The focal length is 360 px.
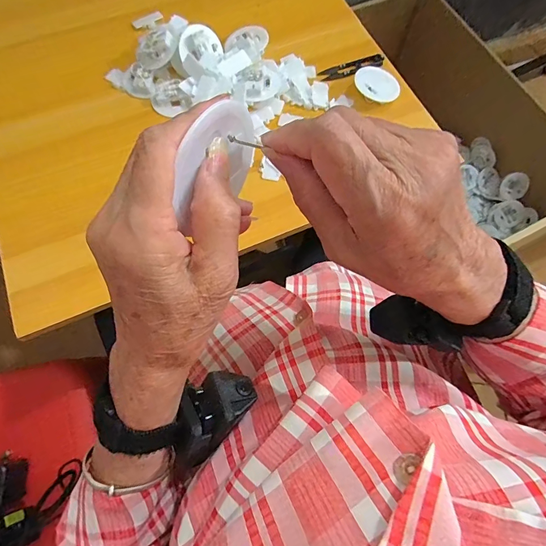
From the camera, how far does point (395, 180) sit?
0.142m

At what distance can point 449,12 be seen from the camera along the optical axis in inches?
34.81

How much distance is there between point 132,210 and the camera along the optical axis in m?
0.138

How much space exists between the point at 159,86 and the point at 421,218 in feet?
1.597

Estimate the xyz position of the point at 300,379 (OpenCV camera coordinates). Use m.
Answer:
(0.020, 0.076, 0.253)

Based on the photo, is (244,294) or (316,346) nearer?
(316,346)

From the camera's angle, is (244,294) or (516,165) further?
(516,165)

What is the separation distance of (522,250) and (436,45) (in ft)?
2.313

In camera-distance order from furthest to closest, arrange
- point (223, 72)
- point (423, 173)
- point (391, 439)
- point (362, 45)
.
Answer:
point (362, 45) → point (223, 72) → point (391, 439) → point (423, 173)

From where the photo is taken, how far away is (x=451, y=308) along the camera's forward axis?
0.199 meters

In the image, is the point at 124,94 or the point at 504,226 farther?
the point at 504,226

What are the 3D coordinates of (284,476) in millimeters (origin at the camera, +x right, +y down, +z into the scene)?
(6, 99, 174)

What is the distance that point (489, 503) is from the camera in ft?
0.471

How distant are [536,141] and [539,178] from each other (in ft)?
0.381

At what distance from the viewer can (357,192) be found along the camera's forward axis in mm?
144

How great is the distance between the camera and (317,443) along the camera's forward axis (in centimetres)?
18.0

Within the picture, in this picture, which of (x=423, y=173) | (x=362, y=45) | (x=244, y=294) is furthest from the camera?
(x=362, y=45)

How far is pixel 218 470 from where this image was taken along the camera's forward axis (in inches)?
8.77

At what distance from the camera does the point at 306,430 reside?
0.200 m

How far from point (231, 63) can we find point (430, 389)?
1.579 ft

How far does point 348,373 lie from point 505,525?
0.126 m

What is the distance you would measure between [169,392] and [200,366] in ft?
0.360

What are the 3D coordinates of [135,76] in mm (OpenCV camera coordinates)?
(-196, -279, 507)
